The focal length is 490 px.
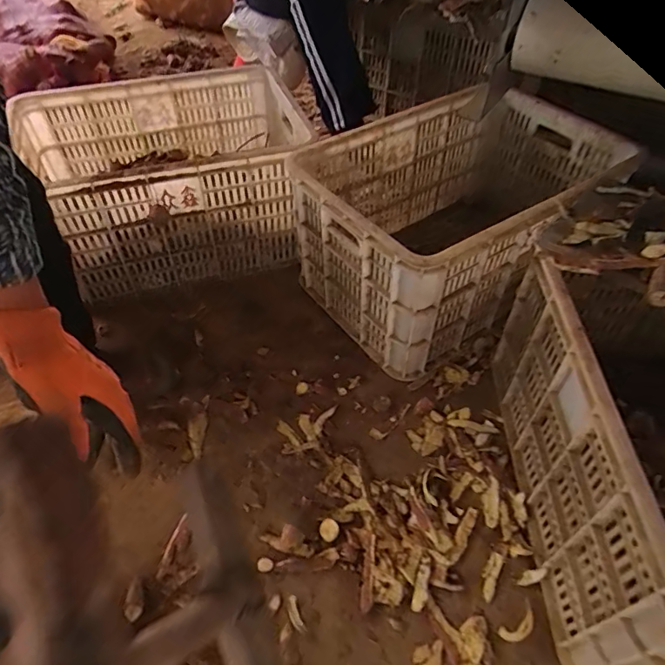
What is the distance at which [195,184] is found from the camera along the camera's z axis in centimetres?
84.8

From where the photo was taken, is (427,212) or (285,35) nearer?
(427,212)

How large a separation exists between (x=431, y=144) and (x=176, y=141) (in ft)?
1.90

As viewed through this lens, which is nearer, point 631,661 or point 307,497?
point 631,661

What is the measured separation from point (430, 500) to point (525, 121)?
0.86m

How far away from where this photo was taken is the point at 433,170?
3.626 ft

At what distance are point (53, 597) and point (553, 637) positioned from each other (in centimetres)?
64.7

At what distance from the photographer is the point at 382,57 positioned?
4.390 feet

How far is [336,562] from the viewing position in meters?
0.65

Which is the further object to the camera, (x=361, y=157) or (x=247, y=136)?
(x=247, y=136)

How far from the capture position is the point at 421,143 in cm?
103.3

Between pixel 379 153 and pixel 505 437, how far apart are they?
1.899 ft

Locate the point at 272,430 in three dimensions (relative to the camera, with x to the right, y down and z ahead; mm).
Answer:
(-99, 161, 797)

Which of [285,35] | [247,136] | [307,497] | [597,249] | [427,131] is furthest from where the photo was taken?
[285,35]

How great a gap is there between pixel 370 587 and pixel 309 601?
0.08 meters

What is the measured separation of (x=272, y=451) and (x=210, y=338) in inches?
10.54

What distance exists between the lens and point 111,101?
102.7 centimetres

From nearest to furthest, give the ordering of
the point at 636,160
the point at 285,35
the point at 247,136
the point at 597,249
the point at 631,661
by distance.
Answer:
the point at 631,661
the point at 597,249
the point at 636,160
the point at 247,136
the point at 285,35

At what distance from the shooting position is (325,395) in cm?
83.8

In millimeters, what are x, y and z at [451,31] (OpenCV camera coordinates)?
(284, -718, 1160)

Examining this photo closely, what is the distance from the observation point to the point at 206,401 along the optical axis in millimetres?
811

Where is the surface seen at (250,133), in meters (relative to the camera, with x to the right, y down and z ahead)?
(-0.201, -0.485, 1.185)

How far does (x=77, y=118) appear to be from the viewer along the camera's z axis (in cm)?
104.5
